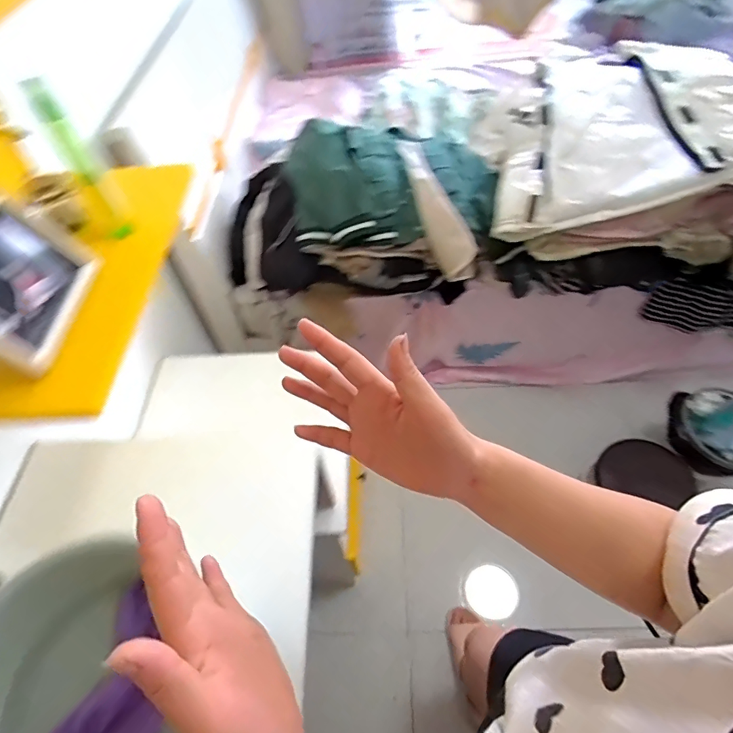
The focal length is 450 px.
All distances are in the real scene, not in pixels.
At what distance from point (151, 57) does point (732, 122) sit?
5.295 ft

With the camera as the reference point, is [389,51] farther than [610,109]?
Yes

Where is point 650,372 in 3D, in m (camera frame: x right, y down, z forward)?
(0.974, 0.022, 1.562)

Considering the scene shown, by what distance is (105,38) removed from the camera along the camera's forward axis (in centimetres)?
138.8

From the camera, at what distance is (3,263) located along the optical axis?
52.5 cm

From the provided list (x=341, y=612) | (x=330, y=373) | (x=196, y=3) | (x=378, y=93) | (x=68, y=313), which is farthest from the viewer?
(x=378, y=93)

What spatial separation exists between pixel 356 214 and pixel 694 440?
3.538ft

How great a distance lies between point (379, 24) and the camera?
1.851 meters

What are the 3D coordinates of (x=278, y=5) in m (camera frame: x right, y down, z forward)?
(-0.351, -1.433, 1.806)

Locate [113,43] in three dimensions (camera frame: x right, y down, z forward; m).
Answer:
(-0.781, -0.996, 1.403)

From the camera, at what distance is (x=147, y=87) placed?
4.903 feet

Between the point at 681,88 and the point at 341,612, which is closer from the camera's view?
the point at 681,88

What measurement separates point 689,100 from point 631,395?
0.938 meters

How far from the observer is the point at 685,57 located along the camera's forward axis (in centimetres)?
110.6

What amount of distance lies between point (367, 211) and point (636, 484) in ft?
3.543

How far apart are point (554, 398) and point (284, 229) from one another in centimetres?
113.2

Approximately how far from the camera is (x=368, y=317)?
4.703 feet

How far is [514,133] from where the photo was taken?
1.171 metres

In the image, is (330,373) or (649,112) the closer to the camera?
(330,373)

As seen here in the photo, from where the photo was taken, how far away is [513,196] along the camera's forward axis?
3.692 feet

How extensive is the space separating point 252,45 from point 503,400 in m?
1.559

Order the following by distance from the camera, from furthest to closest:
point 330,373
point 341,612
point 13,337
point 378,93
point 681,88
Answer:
point 378,93 > point 341,612 > point 681,88 > point 13,337 > point 330,373

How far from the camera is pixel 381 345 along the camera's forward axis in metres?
1.518
